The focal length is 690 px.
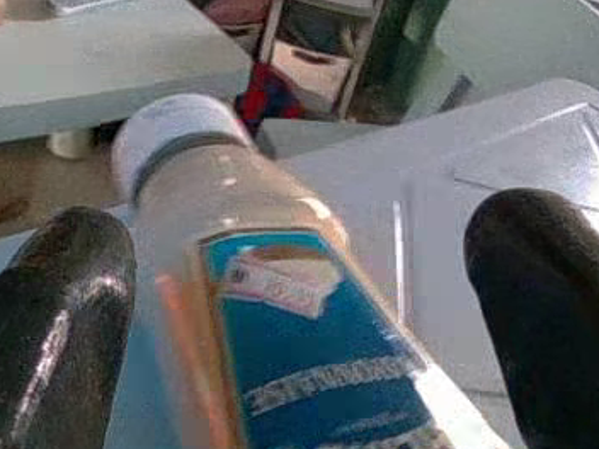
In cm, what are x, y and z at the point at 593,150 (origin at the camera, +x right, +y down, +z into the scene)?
(14.8, -3.8, 35.2)

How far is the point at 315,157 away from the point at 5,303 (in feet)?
0.68

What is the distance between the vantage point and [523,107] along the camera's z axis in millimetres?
369

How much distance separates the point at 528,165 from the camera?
32.0 cm

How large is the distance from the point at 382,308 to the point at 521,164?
18.9 centimetres

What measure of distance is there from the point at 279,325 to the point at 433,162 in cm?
17.4

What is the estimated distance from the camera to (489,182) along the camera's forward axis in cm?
29.6

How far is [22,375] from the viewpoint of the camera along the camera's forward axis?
64 mm

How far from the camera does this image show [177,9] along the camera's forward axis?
92.6 centimetres

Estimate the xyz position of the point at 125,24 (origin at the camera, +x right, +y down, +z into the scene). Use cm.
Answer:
(-22.5, -25.8, 86.1)

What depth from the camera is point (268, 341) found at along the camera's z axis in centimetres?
13.6

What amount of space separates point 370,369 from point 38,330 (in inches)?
3.01

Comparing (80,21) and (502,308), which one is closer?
(502,308)

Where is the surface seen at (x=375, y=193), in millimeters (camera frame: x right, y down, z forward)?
(28, -12, 264)

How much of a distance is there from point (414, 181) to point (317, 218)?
0.355ft

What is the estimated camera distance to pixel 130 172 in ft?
0.67

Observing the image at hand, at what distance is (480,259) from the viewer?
10.3cm

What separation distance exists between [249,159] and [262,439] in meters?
0.09

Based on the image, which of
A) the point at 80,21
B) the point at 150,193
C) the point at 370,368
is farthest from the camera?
the point at 80,21

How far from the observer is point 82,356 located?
0.07 m

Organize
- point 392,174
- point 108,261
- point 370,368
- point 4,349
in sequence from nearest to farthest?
point 4,349 < point 108,261 < point 370,368 < point 392,174

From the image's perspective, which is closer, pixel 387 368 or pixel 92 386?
pixel 92 386

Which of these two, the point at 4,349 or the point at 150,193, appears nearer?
the point at 4,349
